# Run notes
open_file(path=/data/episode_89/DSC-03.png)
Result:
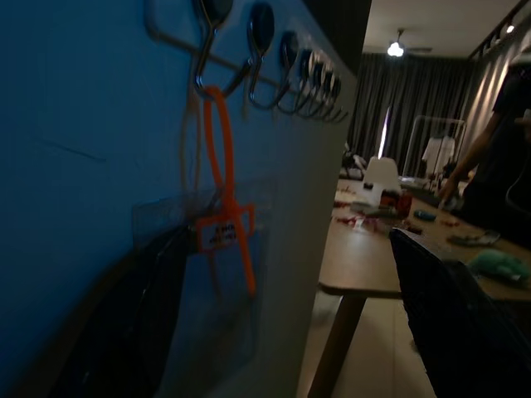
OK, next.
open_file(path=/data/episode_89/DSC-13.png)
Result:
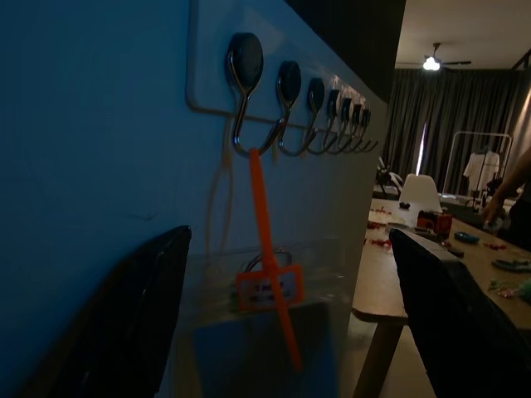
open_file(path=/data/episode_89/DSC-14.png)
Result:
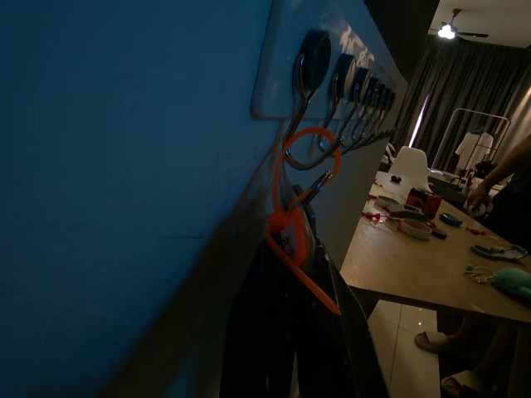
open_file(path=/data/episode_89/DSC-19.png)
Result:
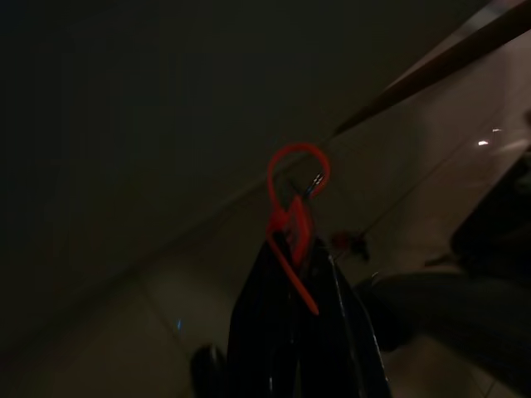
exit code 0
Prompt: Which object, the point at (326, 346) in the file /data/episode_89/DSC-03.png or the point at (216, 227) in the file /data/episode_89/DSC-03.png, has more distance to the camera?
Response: the point at (326, 346) in the file /data/episode_89/DSC-03.png

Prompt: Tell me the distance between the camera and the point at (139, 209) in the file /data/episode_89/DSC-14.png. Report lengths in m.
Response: approximately 0.067 meters

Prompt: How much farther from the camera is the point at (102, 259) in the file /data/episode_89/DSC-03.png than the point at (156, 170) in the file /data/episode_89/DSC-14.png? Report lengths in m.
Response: 0.027 meters

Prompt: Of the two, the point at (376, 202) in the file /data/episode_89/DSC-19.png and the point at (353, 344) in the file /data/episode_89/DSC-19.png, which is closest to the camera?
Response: the point at (353, 344) in the file /data/episode_89/DSC-19.png

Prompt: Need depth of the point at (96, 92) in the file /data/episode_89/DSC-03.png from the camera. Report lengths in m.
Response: approximately 0.080 meters

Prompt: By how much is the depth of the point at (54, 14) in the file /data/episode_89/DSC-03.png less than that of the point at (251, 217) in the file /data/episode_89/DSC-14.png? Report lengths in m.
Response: 0.047 meters

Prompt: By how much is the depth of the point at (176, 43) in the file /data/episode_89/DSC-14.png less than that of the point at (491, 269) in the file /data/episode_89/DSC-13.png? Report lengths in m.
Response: 0.787 meters

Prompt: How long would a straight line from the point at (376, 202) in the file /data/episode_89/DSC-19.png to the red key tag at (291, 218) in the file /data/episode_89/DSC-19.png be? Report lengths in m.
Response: approximately 0.847 meters

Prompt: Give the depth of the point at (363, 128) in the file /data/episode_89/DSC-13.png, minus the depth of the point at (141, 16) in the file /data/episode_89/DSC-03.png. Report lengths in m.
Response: 0.264 meters

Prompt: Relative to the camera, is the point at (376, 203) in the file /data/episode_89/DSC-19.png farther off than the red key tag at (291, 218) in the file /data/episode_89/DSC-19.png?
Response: yes

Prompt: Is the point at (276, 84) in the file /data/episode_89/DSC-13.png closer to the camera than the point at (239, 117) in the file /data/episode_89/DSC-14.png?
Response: no

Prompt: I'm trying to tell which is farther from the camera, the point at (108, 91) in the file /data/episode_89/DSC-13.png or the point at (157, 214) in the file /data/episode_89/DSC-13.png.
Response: the point at (157, 214) in the file /data/episode_89/DSC-13.png

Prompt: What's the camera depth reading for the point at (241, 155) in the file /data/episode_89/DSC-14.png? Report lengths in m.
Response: approximately 0.095 meters

